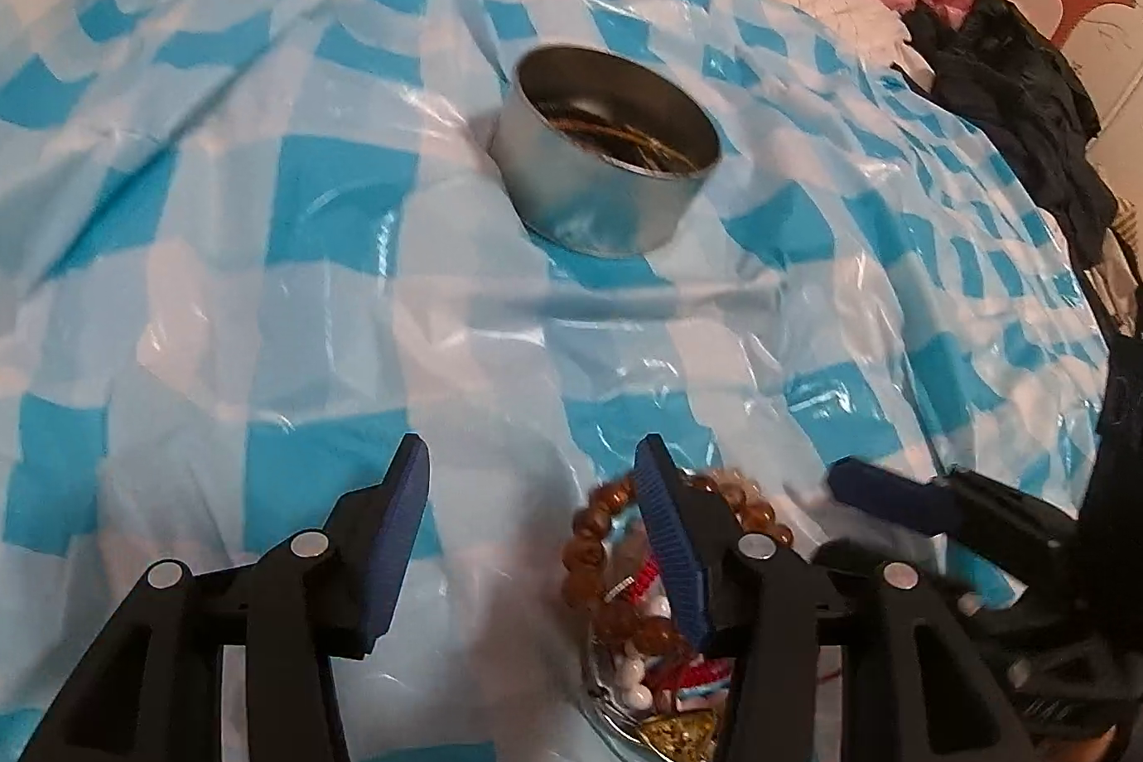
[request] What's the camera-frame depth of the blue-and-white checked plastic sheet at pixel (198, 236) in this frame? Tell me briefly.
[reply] The blue-and-white checked plastic sheet sits about 6.2 in away.
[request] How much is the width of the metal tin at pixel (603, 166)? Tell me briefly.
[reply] Somewhere near 3.4 in.
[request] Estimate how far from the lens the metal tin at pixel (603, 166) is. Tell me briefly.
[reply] Depth: 7.0 in.
